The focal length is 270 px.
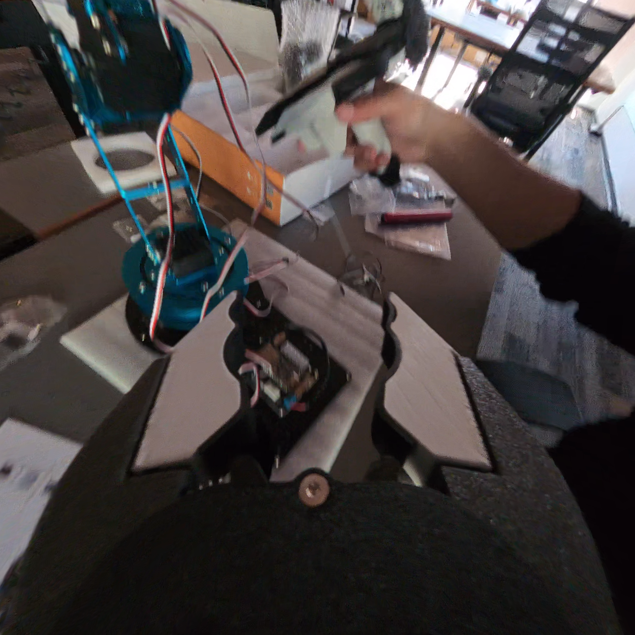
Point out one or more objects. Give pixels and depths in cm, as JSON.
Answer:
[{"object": "circuit board", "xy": [285, 374], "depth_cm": 28.0}, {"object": "black base plate", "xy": [309, 388], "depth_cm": 29.1}, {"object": "white foam sheet", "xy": [103, 340], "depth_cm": 29.7}]

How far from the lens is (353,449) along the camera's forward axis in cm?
29.4

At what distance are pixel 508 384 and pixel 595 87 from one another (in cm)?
219.4

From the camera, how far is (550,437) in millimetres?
414

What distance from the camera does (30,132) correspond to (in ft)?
4.814

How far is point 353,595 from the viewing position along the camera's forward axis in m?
0.040

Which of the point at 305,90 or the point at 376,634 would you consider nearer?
the point at 376,634

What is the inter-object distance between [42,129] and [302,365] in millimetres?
2236

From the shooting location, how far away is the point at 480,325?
0.429 m

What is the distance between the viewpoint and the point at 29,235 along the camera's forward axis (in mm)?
352

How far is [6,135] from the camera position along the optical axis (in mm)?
1417

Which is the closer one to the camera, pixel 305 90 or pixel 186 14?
pixel 305 90

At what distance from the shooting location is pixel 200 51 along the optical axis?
63.7 centimetres

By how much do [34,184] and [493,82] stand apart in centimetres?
234.2

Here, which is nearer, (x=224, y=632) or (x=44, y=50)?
(x=224, y=632)

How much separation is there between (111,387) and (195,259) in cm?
16.3

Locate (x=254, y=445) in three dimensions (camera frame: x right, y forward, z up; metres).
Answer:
(-0.063, 0.266, -0.129)

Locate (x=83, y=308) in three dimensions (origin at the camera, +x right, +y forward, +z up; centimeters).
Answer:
(-27.7, 31.5, 1.1)
